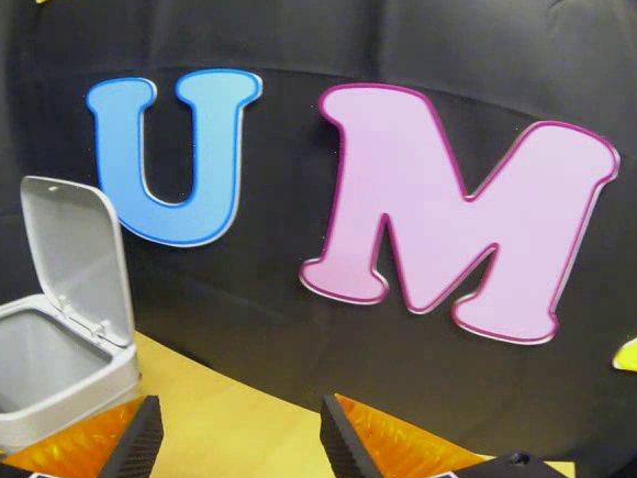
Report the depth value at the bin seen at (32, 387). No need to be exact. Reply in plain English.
About 340 mm from the camera.
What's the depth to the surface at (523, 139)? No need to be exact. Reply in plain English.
The surface at (523, 139) sits about 323 mm away.
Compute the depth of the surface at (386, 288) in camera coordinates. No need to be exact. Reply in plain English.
Somewhere near 435 mm.
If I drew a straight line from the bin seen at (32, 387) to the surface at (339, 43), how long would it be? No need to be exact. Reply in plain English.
That's roughly 682 mm.
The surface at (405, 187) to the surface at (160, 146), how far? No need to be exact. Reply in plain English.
Best guess: 363 mm.
